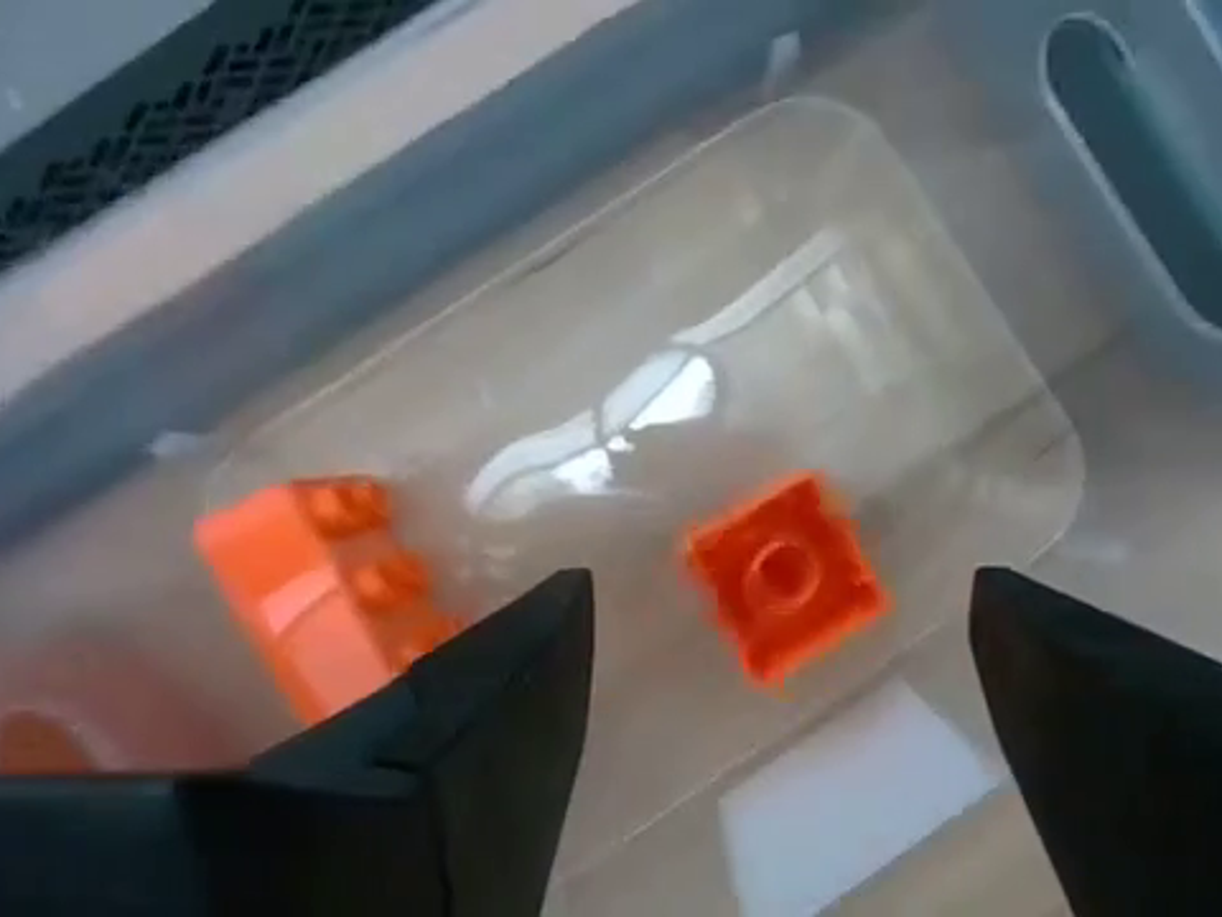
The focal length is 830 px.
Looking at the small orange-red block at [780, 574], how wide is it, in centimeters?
3.1 cm.
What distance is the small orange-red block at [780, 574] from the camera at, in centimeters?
16.0 cm.
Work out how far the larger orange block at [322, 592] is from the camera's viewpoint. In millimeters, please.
147 mm.
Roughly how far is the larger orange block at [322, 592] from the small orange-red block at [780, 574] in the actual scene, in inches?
3.3 in.
